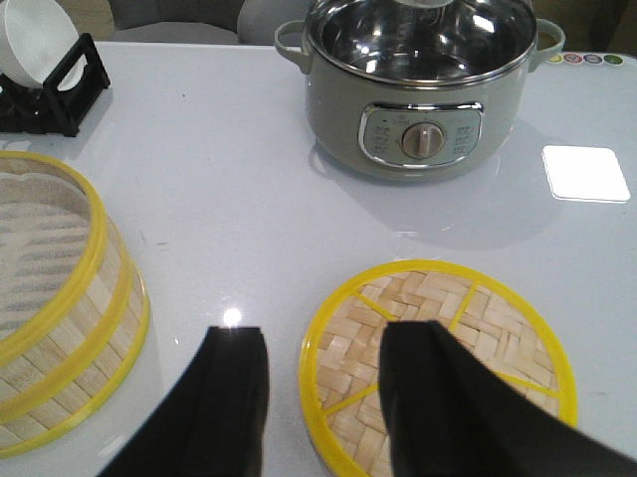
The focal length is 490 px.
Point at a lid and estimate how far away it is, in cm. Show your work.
Location: (463, 42)
Endpoints: (312, 43), (534, 43)
Apparent size = 534 − 312 = 222 px
Physical size ≈ 21.8 cm
Depth = focal length × physical size ÷ apparent size = 490 × 21.8 ÷ 222 = 48.1 cm
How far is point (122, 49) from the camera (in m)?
0.770
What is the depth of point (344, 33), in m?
0.530
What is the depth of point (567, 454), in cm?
6.7
